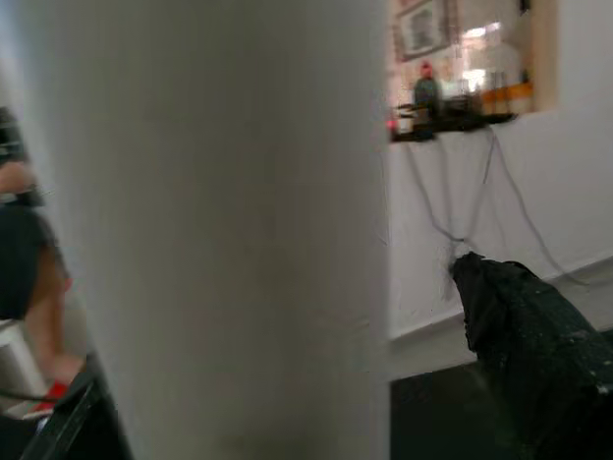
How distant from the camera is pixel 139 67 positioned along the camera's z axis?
0.050 meters

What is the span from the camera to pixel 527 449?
0.222 feet

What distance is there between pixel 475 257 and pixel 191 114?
7.8cm

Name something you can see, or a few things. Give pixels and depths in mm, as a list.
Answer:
- close white table leg (204, 232): 55 mm

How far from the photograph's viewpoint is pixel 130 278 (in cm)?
6.1

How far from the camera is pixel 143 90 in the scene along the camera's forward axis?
1.99 inches

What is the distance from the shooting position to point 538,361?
0.068m

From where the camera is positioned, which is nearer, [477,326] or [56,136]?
[56,136]

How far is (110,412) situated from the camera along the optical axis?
0.070m

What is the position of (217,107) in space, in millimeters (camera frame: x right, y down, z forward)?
(-11, -15, 50)

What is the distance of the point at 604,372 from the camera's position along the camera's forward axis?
2.39 inches

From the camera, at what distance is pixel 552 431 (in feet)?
0.209

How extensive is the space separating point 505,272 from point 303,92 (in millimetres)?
60

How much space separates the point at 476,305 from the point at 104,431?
3.06 inches

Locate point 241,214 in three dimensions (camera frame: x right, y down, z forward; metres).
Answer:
(-0.009, -0.002, 0.054)

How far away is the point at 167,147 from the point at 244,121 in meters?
0.011

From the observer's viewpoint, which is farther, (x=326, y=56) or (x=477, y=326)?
(x=477, y=326)
